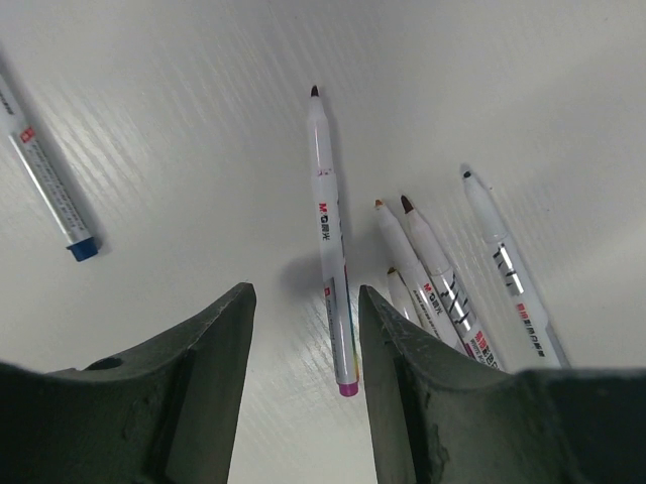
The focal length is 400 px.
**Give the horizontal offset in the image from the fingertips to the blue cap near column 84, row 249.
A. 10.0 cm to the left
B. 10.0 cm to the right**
A.

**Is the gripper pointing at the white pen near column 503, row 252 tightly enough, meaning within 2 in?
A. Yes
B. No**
B.

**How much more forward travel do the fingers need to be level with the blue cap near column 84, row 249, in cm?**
2.0 cm

